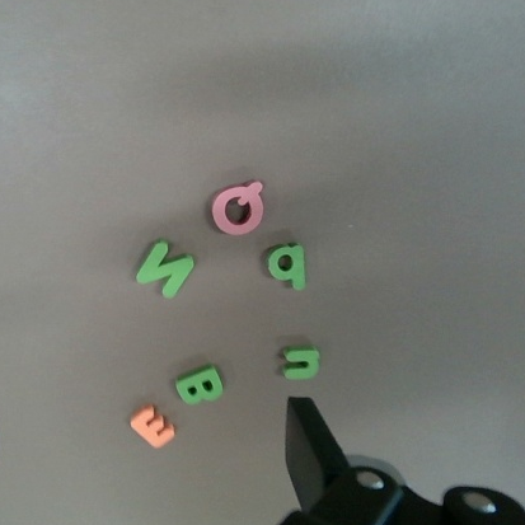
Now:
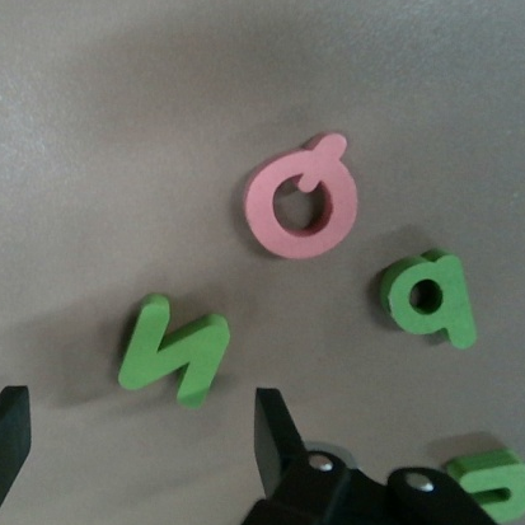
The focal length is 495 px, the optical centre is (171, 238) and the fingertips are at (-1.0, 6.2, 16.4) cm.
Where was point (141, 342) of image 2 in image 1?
[151, 260]
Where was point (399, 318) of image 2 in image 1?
[272, 271]
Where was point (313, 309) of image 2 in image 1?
[234, 260]
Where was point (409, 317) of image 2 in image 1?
[277, 271]
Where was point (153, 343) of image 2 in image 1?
[156, 262]
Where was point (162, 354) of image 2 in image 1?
[159, 268]
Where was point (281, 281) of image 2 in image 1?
[222, 244]
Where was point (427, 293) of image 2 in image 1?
[286, 261]
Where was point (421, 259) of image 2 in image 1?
[286, 245]
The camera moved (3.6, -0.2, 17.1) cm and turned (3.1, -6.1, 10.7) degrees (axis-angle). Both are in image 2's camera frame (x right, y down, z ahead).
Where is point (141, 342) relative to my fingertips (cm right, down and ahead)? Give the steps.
In image 1: (151, 260)
Lens distortion: small
With the camera's turn undone = (151, 260) rotated by (-3.1, 6.1, -10.7) degrees = (210, 285)
Parallax in x = 210 - 141 = 69 px
Pixels from centre = 210 - 171 = 39 px
Depth = (focal length * move right - pixels from centre * move ahead) / parallax = (495 * 3.6 - 39 * 17.1) / 69 = (1782 - 666.9) / 69 = 1115.1 / 69 = 16.2 cm
Right of the camera = (x - centre x) * depth / focal length = (141 - 171) * 16.2 / 495 = -1.0 cm
Down from the camera = (y - centre y) * depth / focal length = (342 - 238) * 16.2 / 495 = 3.4 cm
From the fingertips = (right, down, depth) - fingertips = (-1.0, 3.4, 16.2) - (-1.0, 6.2, 16.4) = (0.0, -2.8, -0.2) cm
Between the fingers? no
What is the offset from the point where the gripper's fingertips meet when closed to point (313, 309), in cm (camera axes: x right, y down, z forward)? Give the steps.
In image 1: (234, 260)
Lens distortion: small
With the camera's turn undone = (234, 260) rotated by (-3.1, 6.1, -10.7) degrees = (294, 270)
Parallax in y = 270 - 309 = -39 px
Pixels from centre = 270 - 238 = 32 px
Depth = (focal length * move down - pixels from centre * move ahead) / parallax = (495 * (-0.2) - 32 * 17.1) / (-39) = (-99 - 547.2) / (-39) = -646.2 / (-39) = 16.6 cm
Right of the camera = (x - centre x) * depth / focal length = (313 - 171) * 16.6 / 495 = 4.8 cm
Down from the camera = (y - centre y) * depth / focal length = (309 - 238) * 16.6 / 495 = 2.4 cm
From the fingertips = (right, down, depth) - fingertips = (4.8, 2.4, 16.6) - (-1.0, 6.2, 16.4) = (5.8, -3.8, 0.2) cm
Between the fingers? no
